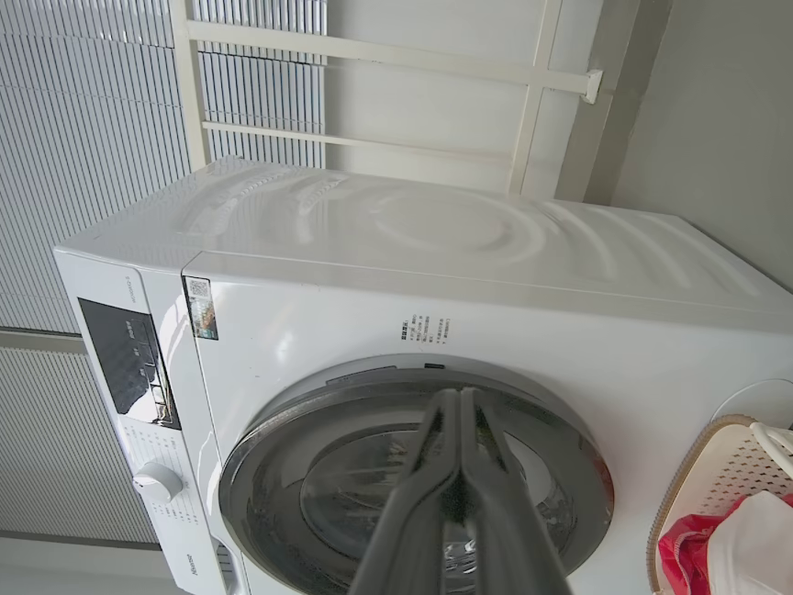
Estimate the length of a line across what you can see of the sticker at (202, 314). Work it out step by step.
Real size ≈ 6.3 cm
Edge pixels: (196, 277), (206, 338)
Apparent size = √((206 − 196)² + (338 − 277)²) = 62 px
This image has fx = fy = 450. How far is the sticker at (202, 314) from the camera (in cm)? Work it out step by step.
Depth = focal length × real size ÷ apparent size = 450 × 6.3 ÷ 62 = 45.7 cm
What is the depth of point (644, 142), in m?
1.004
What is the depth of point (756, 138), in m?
0.649
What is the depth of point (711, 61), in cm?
77.7
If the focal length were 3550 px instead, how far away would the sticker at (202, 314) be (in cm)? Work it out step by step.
Depth = focal length × real size ÷ apparent size = 3550 × 6.3 ÷ 62 = 360.7 cm
